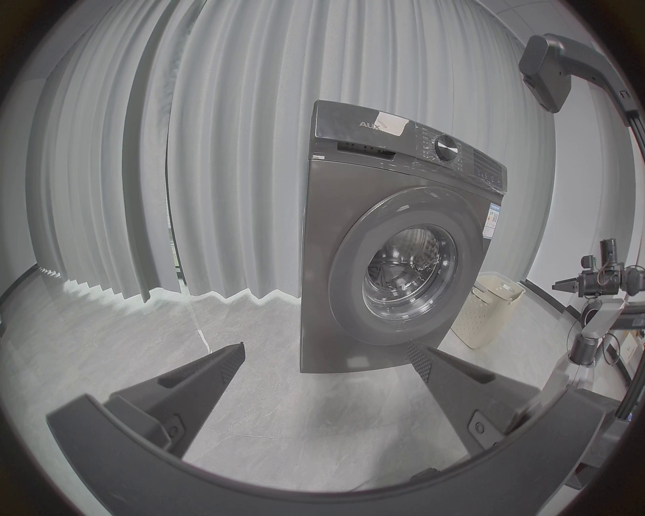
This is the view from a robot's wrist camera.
Let me know whether the point at <283, 379> is farther from the camera than 53 in. Reply YES or NO. NO.
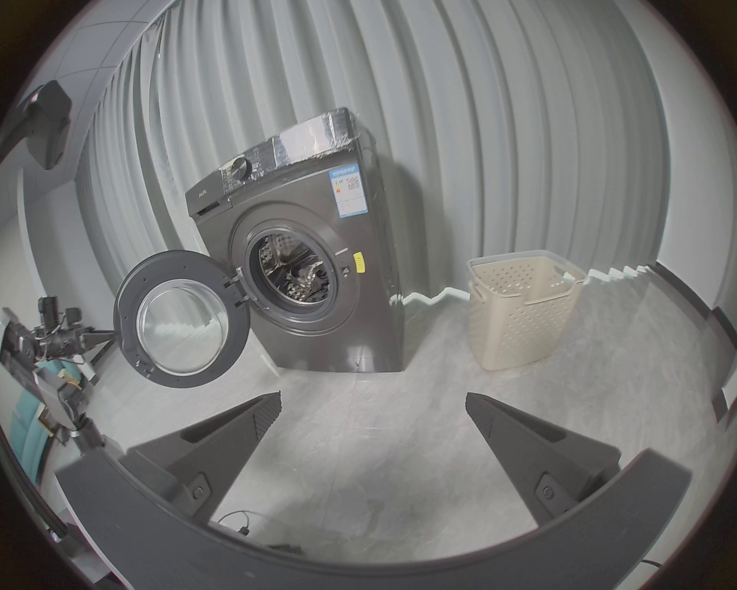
Let me know whether the point at <474, 373> is farther from the camera than 19 in. Reply YES or NO. YES.
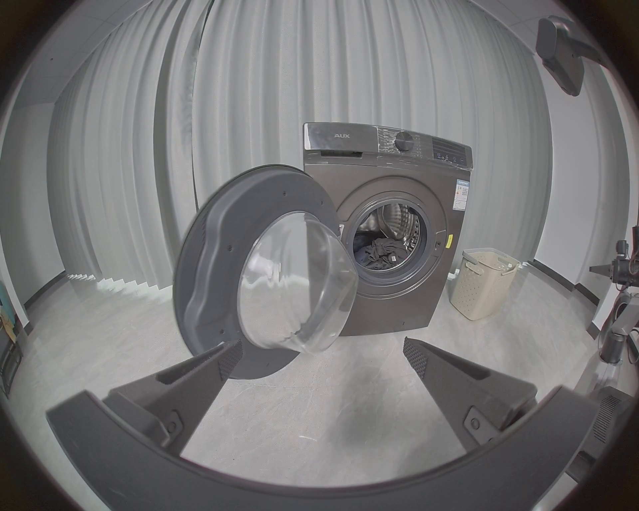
Let me know whether the point at <178, 336> is farther from the camera than 10 in. Reply YES or NO. YES.
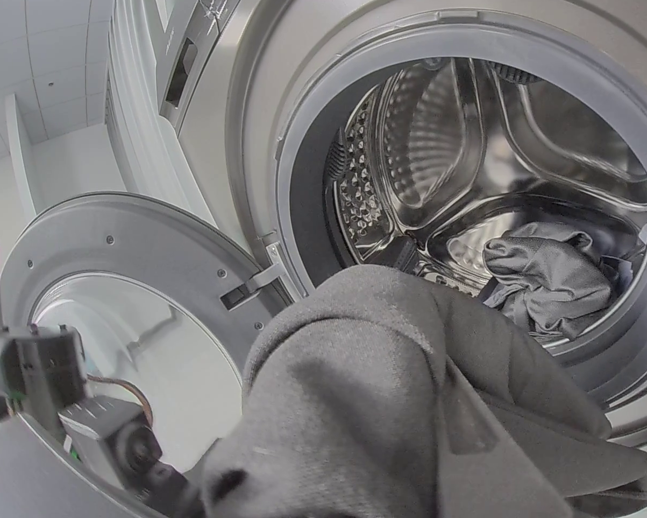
Let me know whether the point at <365, 18> is farther from the camera than 3 in. Reply YES or NO. YES.
